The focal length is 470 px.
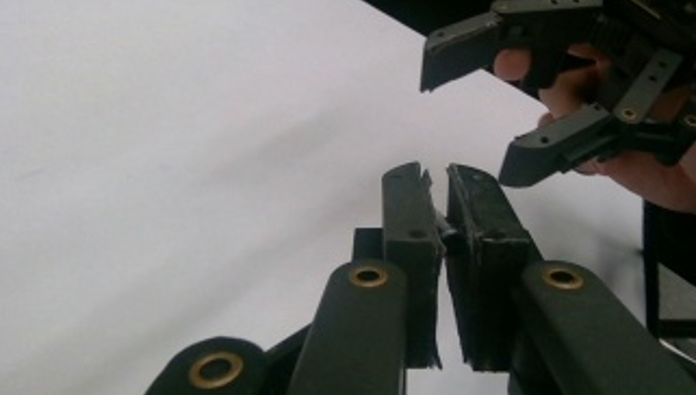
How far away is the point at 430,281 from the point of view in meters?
0.079

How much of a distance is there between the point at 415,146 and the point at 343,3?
24.4 centimetres

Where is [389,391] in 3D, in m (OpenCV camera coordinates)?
(0.005, 0.021, 0.051)

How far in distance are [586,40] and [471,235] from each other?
0.177 meters

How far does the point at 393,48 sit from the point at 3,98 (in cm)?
33.1

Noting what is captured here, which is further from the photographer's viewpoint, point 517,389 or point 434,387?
point 434,387

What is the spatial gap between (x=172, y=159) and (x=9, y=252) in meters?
0.089

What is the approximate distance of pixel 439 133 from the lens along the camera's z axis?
0.387 metres

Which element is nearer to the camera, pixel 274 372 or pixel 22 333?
pixel 274 372

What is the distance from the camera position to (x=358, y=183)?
0.998 feet

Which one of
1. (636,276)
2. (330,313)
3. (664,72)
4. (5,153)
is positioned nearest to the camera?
(330,313)

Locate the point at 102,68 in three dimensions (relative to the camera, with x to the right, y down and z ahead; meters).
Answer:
(-0.153, -0.081, 0.305)

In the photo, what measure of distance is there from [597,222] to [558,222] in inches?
1.79

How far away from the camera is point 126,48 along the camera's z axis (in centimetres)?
32.9

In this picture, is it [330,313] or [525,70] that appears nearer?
[330,313]

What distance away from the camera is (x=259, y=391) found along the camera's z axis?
5.6 centimetres

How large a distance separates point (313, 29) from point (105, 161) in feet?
0.860

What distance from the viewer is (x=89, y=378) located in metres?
0.174

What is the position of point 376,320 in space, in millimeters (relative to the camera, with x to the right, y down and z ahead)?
(4, 16, 63)

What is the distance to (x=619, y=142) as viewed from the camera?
16.9 centimetres

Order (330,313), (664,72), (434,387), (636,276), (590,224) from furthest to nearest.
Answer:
1. (590,224)
2. (636,276)
3. (434,387)
4. (664,72)
5. (330,313)

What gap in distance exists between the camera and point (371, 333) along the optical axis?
0.199 ft

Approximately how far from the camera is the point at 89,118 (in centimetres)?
27.0
